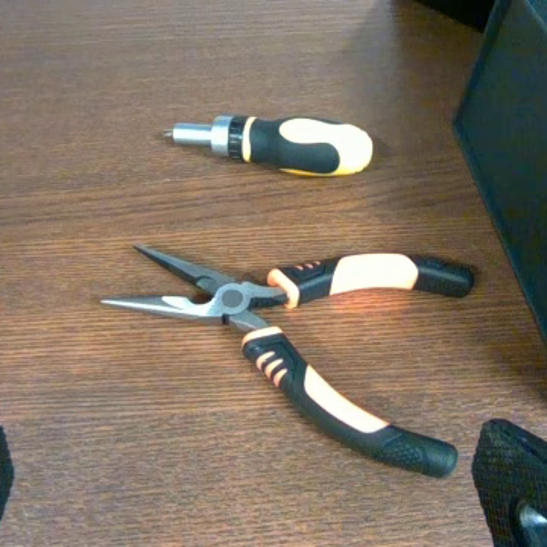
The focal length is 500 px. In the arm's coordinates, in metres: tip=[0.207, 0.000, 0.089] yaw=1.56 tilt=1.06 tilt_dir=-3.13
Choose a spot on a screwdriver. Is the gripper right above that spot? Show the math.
Screwdriver: at (313, 146)
Spot straight below the gripper: (253, 524)
Error right in the image ≈ 0.031 m
Error up in the image ≈ 0.170 m
Image right, in the arm's axes = (cos(yaw), sin(yaw)) = (cos(1.56), sin(1.56)) = (0.011, 1.000)
Image up, in the arm's axes = (-sin(yaw), cos(yaw)) = (-1.000, 0.011)
Move = error right * image right + error up * image up = 0.031 * (0.011, 1.000) + 0.170 * (-1.000, 0.011) = (-0.170, 0.033) m
Goal = tip + move = (0.207, 0.000) + (-0.170, 0.033) = (0.037, 0.033) m
Distance to move = sqrt((-0.170)^2 + 0.033^2) = 0.173 m
Lined up (within 0.02 m)? 0.173 >= 0.02, so no
